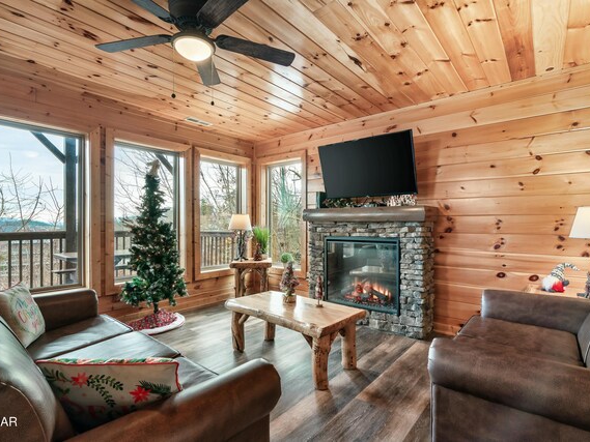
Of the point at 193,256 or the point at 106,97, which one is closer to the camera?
the point at 106,97

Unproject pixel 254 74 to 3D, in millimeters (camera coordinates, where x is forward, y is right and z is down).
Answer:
(2950, -377, -1379)

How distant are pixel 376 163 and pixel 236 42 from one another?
7.17ft

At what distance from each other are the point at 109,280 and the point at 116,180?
4.00ft

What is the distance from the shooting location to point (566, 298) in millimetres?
2131

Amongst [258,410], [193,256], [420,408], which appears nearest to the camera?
[258,410]

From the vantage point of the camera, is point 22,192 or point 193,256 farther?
point 193,256

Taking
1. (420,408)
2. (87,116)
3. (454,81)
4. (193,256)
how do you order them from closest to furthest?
(420,408)
(454,81)
(87,116)
(193,256)

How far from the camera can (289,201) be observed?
5074 millimetres

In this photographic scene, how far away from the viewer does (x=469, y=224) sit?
3.28 meters

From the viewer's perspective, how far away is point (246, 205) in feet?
17.4

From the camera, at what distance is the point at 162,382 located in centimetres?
103

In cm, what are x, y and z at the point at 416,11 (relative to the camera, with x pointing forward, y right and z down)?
(203, 80, -137)

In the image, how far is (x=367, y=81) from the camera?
304cm

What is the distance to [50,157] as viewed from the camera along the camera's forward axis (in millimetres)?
3491

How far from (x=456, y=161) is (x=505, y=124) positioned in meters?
0.55

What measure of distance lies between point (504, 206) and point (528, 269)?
64 cm

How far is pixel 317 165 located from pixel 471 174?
203 centimetres

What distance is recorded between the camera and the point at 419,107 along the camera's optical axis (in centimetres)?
360

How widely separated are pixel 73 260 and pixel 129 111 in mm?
1882

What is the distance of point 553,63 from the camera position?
2.65m

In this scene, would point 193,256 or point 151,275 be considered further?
point 193,256

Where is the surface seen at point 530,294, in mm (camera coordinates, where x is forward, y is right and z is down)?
(2279, 1742, 544)
